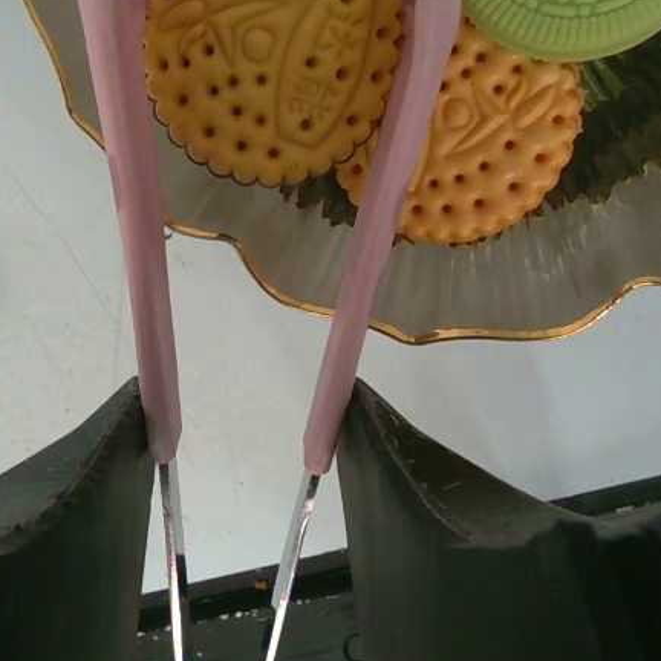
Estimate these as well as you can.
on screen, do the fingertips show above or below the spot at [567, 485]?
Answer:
above
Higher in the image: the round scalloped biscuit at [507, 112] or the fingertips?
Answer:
the round scalloped biscuit at [507, 112]
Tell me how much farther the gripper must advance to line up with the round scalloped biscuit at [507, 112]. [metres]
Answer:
0.021
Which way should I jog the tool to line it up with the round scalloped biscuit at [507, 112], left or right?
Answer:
right
